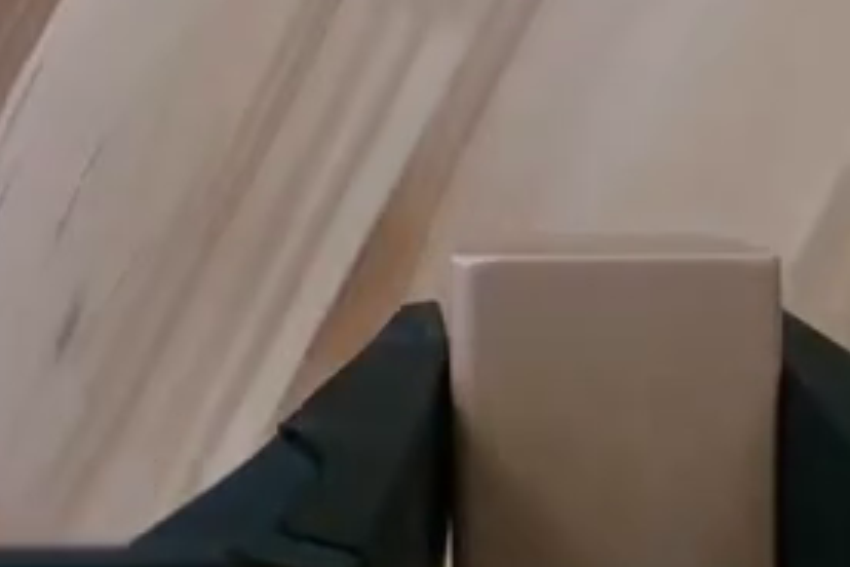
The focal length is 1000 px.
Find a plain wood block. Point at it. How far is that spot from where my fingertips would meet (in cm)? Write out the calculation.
Where the fingertips would meet: at (597, 359), depth ≈ 11.0 cm
Plain wood block: at (611, 331), depth ≈ 8.7 cm
Forward = object depth - fingertip depth = 8.7 - 11.0 = -2.3 cm
Right of the fingertips ≈ -0.1 cm
Down from the fingertips ≈ -0.6 cm
Straight-line distance = √(forward² + right² + down²) = √((-2.3)² + (-0.1)² + (-0.6)²) = 2.4 cm
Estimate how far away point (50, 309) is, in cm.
23.1
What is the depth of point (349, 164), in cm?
23.6
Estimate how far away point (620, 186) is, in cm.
24.1
